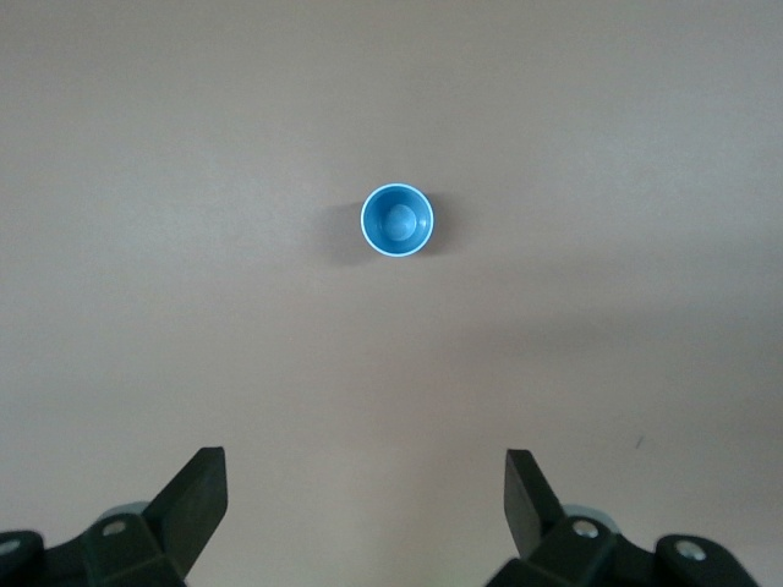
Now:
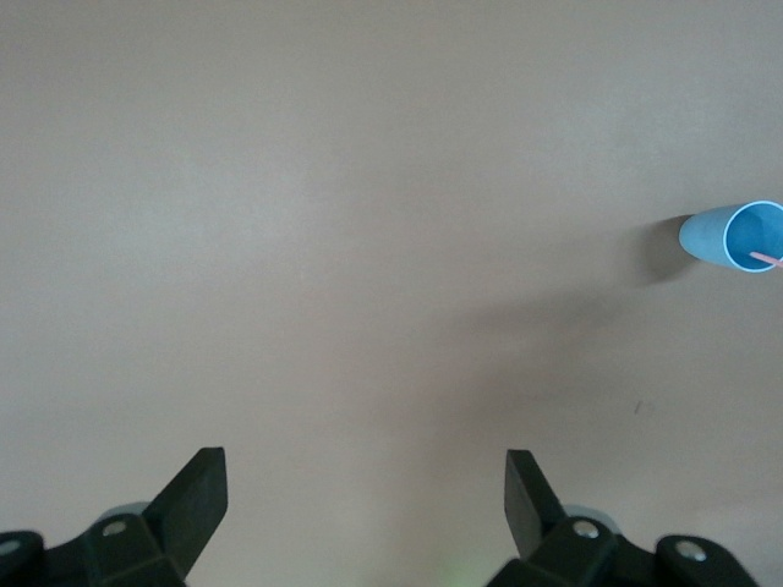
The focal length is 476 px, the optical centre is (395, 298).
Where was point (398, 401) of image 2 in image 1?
[400, 417]
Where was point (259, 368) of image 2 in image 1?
[265, 372]
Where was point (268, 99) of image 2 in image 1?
[297, 109]
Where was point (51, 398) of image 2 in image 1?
[56, 385]
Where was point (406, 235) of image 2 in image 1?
[422, 252]
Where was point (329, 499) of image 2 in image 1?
[323, 509]
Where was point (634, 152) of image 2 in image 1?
[653, 188]
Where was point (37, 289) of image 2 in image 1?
[53, 276]
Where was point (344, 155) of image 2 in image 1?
[367, 169]
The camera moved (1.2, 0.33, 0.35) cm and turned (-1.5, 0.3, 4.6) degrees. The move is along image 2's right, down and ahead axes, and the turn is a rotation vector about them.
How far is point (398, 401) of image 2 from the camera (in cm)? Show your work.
Same point in image 1: (400, 417)
Lens distortion: small
Without the rotation = (400, 417) rotated by (1.5, -0.3, -4.6) degrees = (406, 403)
Parallax in x = 406 − 398 = 8 px, too small to triangulate
Depth ≈ 64.5 cm
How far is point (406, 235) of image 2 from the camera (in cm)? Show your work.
Same point in image 1: (422, 252)
Lens distortion: small
Without the rotation = (422, 252) rotated by (1.5, -0.3, -4.6) degrees = (415, 237)
Parallax in x = 415 − 406 = 9 px, too small to triangulate
Depth ≈ 61.2 cm
